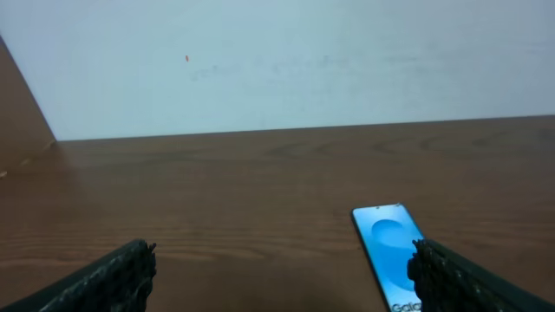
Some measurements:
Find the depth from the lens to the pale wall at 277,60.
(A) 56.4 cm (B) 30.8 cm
(A)
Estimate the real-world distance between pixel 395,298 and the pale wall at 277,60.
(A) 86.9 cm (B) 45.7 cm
(B)
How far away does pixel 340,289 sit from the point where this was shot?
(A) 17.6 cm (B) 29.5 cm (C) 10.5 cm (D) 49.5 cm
(B)
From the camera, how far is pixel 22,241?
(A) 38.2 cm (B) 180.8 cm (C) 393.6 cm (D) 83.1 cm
(A)
